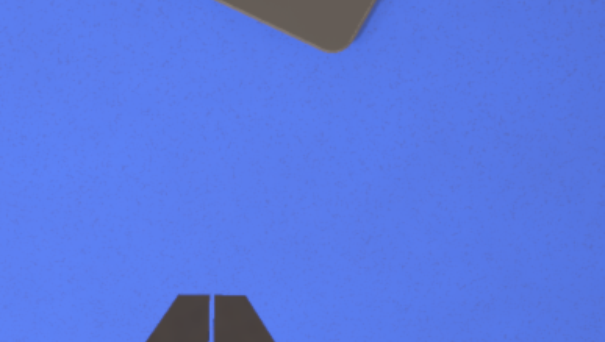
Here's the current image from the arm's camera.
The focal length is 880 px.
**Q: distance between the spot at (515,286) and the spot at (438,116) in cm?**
Straight line: 11.8 centimeters.

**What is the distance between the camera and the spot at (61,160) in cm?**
I'd say 45.1 centimeters.

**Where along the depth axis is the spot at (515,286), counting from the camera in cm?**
Depth: 50.4 centimeters.

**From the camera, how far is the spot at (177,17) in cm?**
Roughly 42.0 centimeters from the viewpoint.

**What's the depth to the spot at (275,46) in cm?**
43.0 centimeters or so.

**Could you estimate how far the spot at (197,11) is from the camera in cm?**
41.9 centimeters or so.

